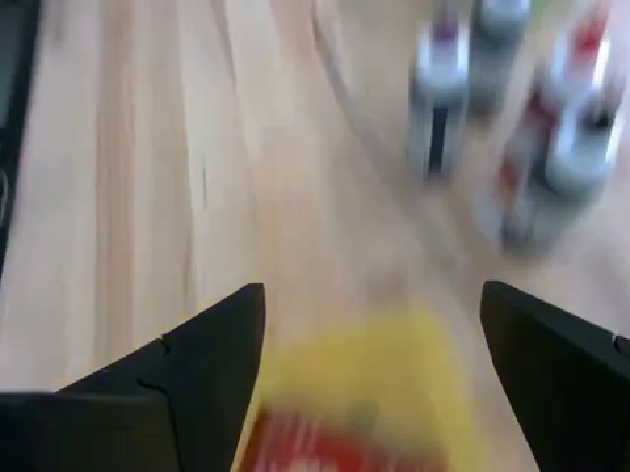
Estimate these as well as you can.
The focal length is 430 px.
The red packet at 345,439 has a depth from the camera of 24cm.
distance from pixel 379,270 to pixel 356,193 is roughly 6cm
Pixel 356,193 sits 30cm from the camera.
From the lens, pixel 192,315 is about 28cm away.
The distance between the lens and pixel 406,205 is 29cm.
Pixel 416,21 appears at a camera distance of 37cm.
Relative to the camera, pixel 120,374 sits at a depth of 7cm.
Along the camera's viewing axis, pixel 259,244 is 30cm out.
